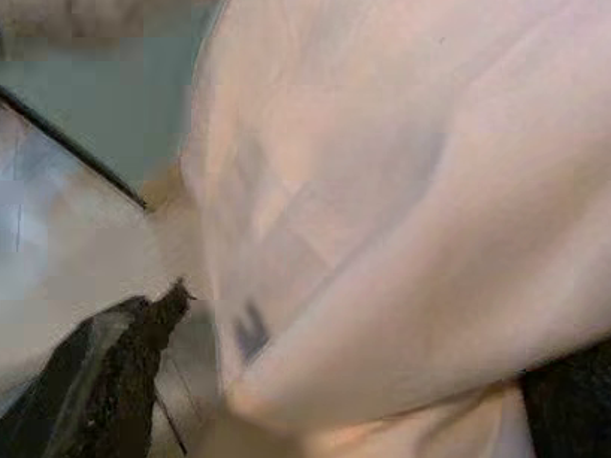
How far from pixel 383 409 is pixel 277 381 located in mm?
17

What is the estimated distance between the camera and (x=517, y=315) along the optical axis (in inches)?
2.92

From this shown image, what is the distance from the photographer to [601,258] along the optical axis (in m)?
0.067

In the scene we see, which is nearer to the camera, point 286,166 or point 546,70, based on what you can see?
point 546,70

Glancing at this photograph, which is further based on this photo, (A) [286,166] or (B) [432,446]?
(A) [286,166]

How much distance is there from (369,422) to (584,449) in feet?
0.101

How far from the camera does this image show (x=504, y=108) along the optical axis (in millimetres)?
69

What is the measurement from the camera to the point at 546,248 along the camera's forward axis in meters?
0.069

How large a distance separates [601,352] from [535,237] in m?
0.019

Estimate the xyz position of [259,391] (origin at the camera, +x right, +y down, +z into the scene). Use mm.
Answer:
(-7, 26, 97)

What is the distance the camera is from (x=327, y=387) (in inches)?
3.55

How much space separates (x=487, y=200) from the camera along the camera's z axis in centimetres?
6.8

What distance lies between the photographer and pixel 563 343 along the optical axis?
2.94 inches

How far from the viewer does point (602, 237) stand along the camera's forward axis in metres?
0.066

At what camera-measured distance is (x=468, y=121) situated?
0.233 feet

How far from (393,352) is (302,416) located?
23 mm

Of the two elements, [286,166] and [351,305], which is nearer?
[351,305]

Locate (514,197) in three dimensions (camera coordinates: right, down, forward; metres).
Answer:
(0.023, -0.003, 0.067)

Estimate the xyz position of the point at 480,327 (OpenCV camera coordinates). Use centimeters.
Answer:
(2.2, 1.3, 7.7)

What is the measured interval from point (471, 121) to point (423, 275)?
1.9cm

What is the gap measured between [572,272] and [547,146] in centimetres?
1.5
